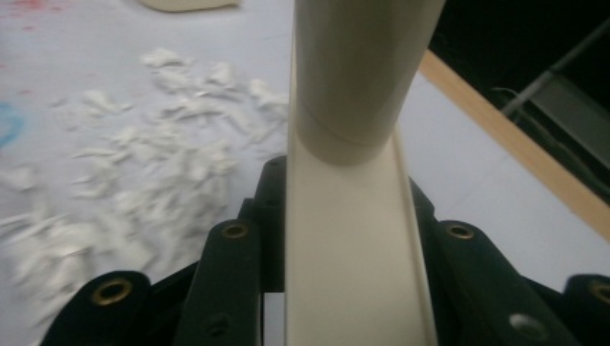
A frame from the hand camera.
From this vantage point, how far off is the spot at pixel 416,294? A rough figure will do. Reply in plain English.

Around 7 centimeters.

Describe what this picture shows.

A dark gripper with a cream-coloured, post-like part between its fingers is seen close up over a white surface scattered with small white scraps, with a wooden edge and a dark area on the right.

What's the distance to the scraps @ 144,166 from the camera position? A rough figure will do. Reply in plain English.

The camera is 20 centimeters from the scraps @ 144,166.

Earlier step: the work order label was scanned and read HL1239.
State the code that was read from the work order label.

The work order label read HL1239.

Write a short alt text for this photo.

Close-up of a dark gripper and a cream-coloured part above a white table littered with white scraps.

